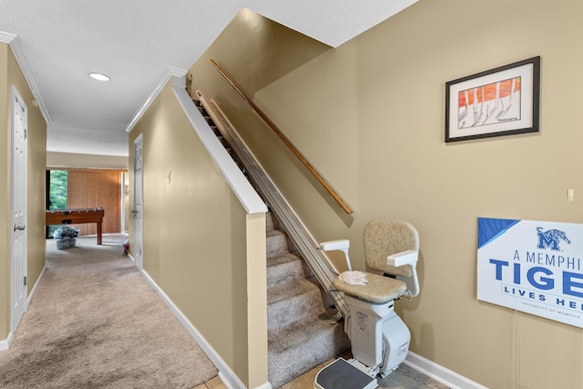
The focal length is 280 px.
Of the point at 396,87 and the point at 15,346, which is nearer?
the point at 396,87

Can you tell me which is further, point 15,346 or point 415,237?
point 15,346

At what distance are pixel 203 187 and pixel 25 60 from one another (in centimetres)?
226

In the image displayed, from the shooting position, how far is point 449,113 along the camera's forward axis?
1683 mm

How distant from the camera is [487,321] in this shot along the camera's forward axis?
1558mm

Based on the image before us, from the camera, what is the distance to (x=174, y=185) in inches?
113

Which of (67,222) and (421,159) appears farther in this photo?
(67,222)

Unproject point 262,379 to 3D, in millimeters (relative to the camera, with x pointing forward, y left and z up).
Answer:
(1623, 169, -1084)

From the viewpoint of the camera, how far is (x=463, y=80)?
1.62 meters

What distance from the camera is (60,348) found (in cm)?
226

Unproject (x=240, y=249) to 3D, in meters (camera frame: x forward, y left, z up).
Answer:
(1.66, 0.30, -0.32)

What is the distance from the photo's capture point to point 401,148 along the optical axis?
1919 mm

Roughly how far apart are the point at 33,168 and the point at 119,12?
2.66 meters

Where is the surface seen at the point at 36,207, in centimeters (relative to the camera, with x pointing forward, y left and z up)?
(377, 336, -17)

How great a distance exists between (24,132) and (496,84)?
4215 mm

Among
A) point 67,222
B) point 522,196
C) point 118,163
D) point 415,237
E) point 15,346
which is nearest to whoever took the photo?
point 522,196

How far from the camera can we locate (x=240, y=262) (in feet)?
5.42

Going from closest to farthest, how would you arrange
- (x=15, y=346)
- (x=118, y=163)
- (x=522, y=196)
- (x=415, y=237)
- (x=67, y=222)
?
(x=522, y=196) → (x=415, y=237) → (x=15, y=346) → (x=67, y=222) → (x=118, y=163)

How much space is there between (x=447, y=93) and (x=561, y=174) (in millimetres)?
732

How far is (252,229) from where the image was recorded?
1.60 m

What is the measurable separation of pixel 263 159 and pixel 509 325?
8.71 feet

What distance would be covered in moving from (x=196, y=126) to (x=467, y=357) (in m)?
2.50

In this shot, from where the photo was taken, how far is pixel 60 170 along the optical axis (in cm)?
912
